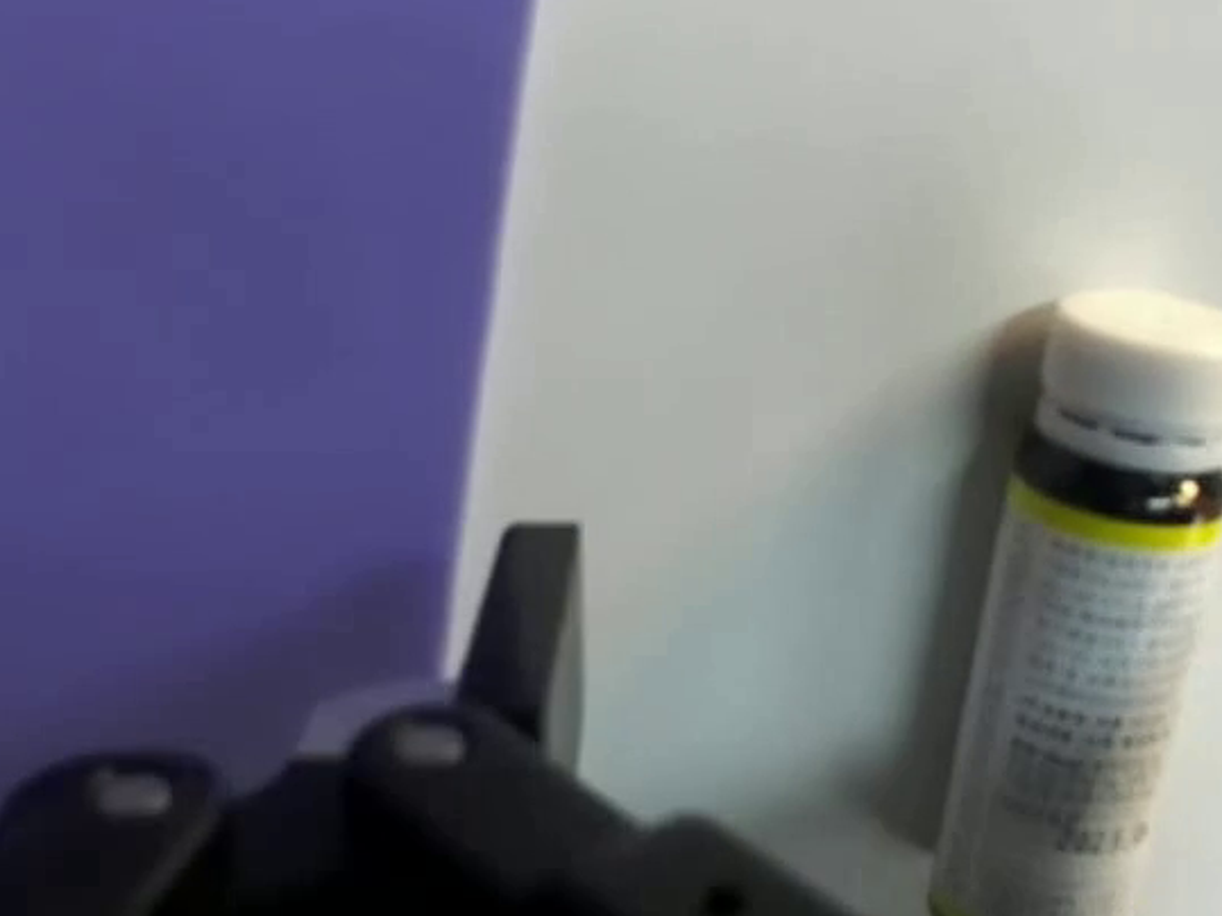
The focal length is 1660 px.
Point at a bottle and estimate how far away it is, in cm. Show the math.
Position in the image: (1114, 513)
Edges: (985, 603), (1195, 649)
Apparent span = √((1195 − 985)² + (649 − 603)²) = 215 px
Actual span ≈ 2.4 cm
Depth = focal length × actual span / apparent span = 1660 × 2.4 / 215 = 18.5 cm
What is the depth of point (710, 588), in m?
0.189
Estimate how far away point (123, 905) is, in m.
0.096
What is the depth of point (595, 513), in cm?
18.2
